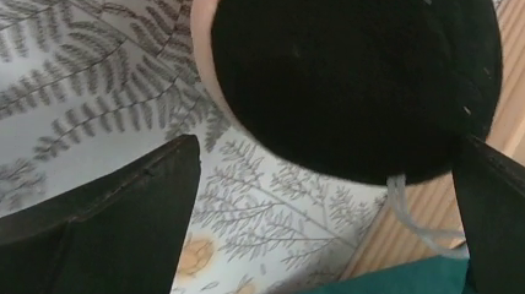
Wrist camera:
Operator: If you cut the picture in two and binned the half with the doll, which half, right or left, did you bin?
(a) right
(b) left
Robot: (a) right
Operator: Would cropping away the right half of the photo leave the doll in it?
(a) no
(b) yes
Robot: (a) no
